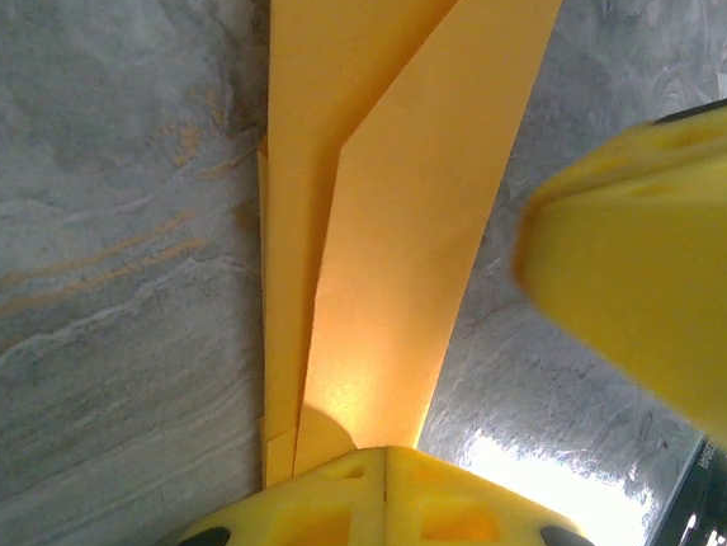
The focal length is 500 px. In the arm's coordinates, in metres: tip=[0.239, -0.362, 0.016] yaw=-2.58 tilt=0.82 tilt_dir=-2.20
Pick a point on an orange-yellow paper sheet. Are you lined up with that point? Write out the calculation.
Orange-yellow paper sheet: pixel (400, 84)
Going straight down, the gripper lands at: (368, 469)
Gap right in the image ≈ 0.002 m
Gap up in the image ≈ 0.069 m
Image right, in the arm's axes = (cos(yaw), sin(yaw)) = (cos(-2.58), sin(-2.58)) = (-0.846, -0.533)
Image up, in the arm's axes = (-sin(yaw), cos(yaw)) = (0.533, -0.846)
Move = gap right · image right + gap up · image up = 0.002 · (-0.846, -0.533) + 0.069 · (0.533, -0.846) = (0.035, -0.059) m
Goal = tip + move = (0.239, -0.362) + (0.035, -0.059) = (0.274, -0.421) m
Distance to move = √(0.035² + (-0.059)²) = 0.069 m
Lined up (within 0.02 m)? 0.069 ≥ 0.02, so no
